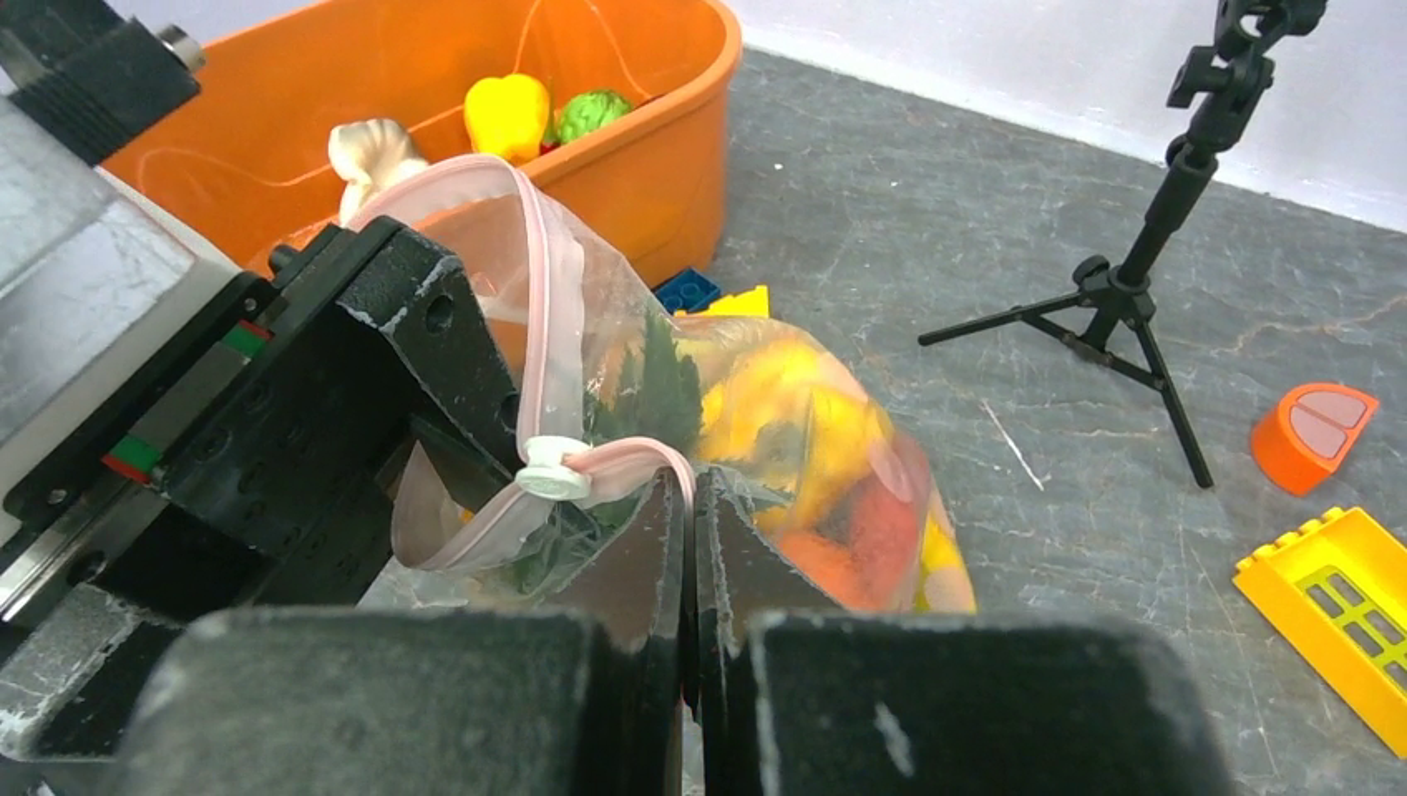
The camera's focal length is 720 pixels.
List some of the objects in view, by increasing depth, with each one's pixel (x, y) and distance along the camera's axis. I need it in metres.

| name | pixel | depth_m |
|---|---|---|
| black tripod | [1233, 73] | 0.307 |
| yellow plastic block | [1334, 586] | 0.368 |
| orange toy block | [1309, 433] | 0.395 |
| yellow plastic block | [755, 302] | 0.481 |
| blue toy block | [689, 291] | 0.507 |
| green toy cabbage | [589, 111] | 0.519 |
| orange plastic bin | [244, 163] | 0.521 |
| yellow toy bell pepper | [508, 118] | 0.540 |
| white toy garlic | [374, 156] | 0.543 |

